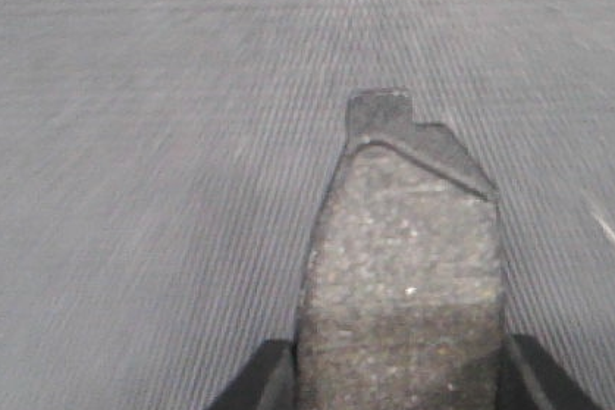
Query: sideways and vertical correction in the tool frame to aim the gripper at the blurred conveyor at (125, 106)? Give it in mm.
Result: left 58 mm, up 35 mm
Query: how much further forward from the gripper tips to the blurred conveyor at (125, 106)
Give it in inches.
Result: approximately 2.0 in
